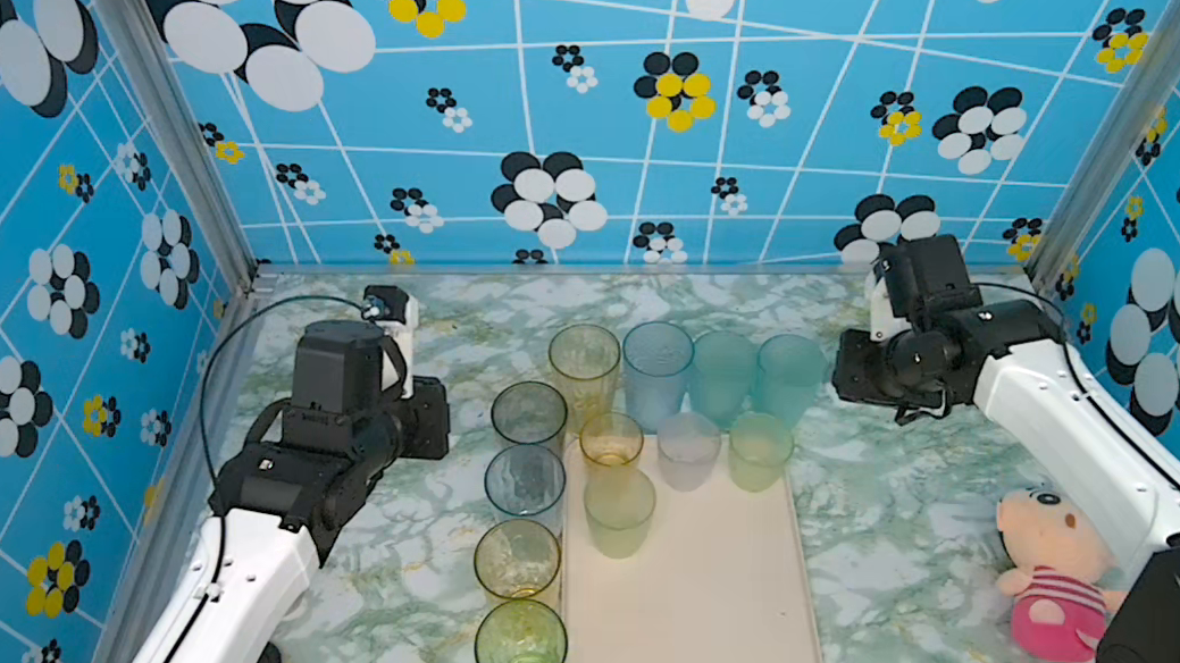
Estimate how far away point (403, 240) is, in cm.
123.9
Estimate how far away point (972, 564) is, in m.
0.942
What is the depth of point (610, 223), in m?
1.220
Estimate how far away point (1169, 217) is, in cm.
100.8
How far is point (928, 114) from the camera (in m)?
1.076
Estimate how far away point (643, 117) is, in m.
1.078
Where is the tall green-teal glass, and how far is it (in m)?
(780, 385), 0.990 m
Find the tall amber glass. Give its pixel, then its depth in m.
(586, 377), 0.933 m
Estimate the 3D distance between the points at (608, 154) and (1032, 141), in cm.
55.7
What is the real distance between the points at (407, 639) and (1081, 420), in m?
0.673
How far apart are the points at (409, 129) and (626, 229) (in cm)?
33.7
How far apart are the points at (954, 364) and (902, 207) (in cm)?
62.2
